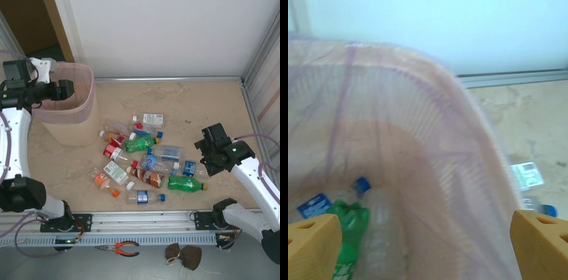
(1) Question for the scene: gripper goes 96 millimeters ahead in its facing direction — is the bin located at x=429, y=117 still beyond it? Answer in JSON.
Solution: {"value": true}
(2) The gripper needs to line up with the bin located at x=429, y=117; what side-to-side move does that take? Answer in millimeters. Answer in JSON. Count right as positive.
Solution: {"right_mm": 6}
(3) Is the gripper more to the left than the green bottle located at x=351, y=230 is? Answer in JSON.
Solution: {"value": false}
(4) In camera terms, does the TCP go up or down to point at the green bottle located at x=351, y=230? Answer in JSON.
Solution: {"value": "down"}
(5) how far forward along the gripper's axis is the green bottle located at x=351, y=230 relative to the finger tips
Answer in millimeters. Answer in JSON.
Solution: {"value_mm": 149}
